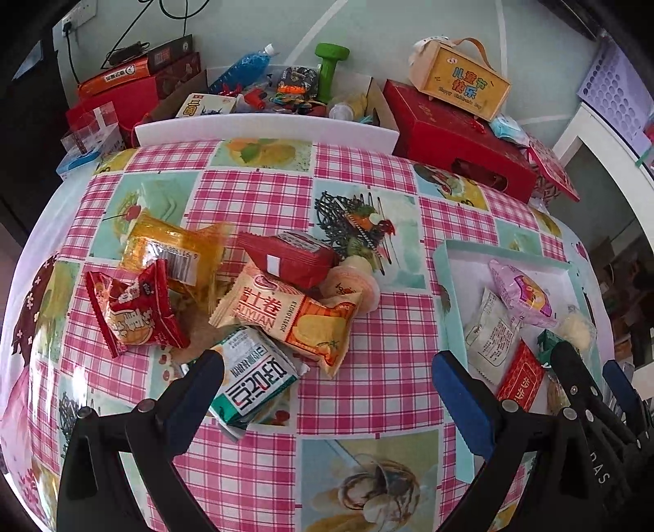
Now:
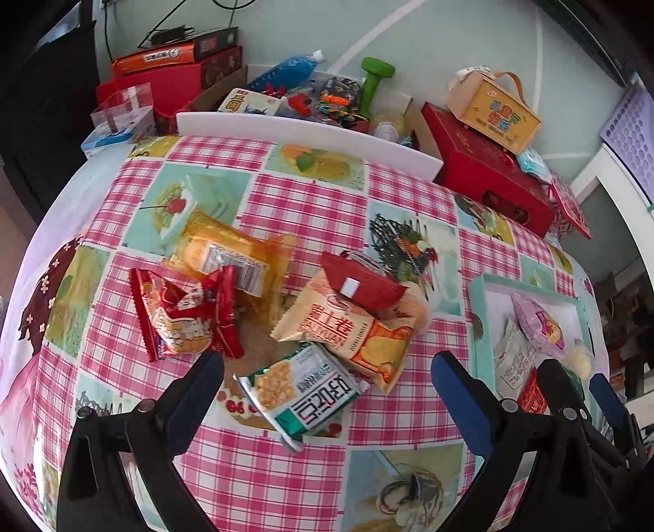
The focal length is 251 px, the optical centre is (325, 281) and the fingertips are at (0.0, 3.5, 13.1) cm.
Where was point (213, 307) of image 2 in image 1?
[153, 299]
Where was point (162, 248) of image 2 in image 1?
[121, 253]
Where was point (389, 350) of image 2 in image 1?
[324, 329]
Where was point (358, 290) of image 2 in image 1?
[281, 267]
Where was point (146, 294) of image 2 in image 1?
[98, 294]
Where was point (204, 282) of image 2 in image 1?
[140, 277]
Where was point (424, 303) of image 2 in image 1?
[367, 276]
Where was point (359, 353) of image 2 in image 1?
[291, 333]
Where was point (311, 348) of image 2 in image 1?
[244, 331]
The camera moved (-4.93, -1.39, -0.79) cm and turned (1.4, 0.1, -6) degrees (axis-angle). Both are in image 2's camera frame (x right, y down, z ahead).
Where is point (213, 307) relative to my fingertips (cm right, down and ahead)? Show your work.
Match in image 1: (153, 299)
Lens distortion: too large to triangulate
Depth by eye: about 15.6 cm
Right of the camera: about -7.5 cm
Down from the camera: about 1.7 cm
From the fingertips = (right, down, depth) - fingertips = (-7.5, 1.7, 15.6) - (0.0, 3.5, 13.1) = (-7.5, -1.8, 2.5) cm
Would the fingertips close on that exact spot? no
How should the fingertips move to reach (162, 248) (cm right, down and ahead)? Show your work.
Match in image 1: (121, 253)
Lens distortion: too large to triangulate
Depth by eye: about 20.1 cm
Right of the camera: about -15.5 cm
Down from the camera: about -3.2 cm
From the fingertips = (right, down, depth) - fingertips = (-15.5, -3.2, 20.1) - (0.0, 3.5, 13.1) = (-15.5, -6.7, 7.0) cm
Would the fingertips close on that exact spot? no
